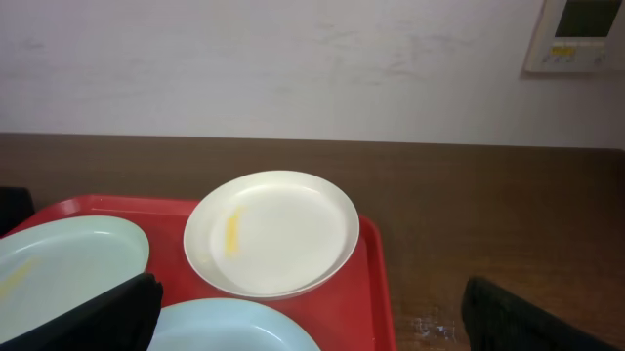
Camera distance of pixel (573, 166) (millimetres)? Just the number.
525
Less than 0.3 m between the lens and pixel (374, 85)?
no
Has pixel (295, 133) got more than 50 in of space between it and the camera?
no
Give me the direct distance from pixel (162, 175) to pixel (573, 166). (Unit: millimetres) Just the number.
676
